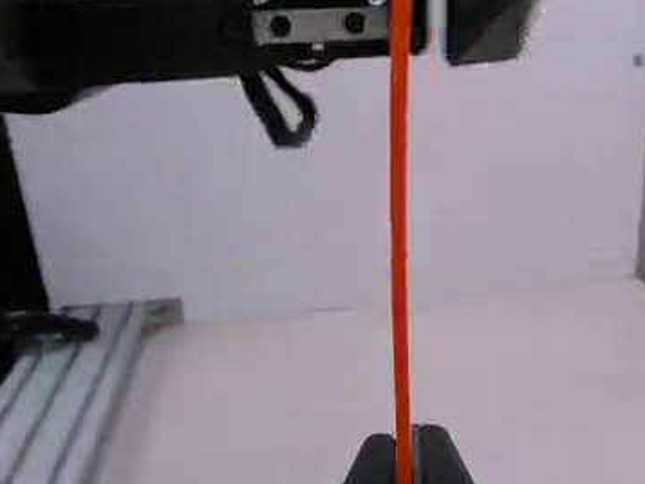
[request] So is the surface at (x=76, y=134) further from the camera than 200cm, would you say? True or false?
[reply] false
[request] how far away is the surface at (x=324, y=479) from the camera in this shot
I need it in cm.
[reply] 66.3cm
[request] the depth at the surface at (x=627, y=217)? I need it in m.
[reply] 0.912m
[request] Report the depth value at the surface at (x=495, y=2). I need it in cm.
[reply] 14.5cm
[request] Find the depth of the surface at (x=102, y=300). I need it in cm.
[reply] 92.0cm
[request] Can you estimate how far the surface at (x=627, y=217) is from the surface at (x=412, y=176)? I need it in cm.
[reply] 30.4cm
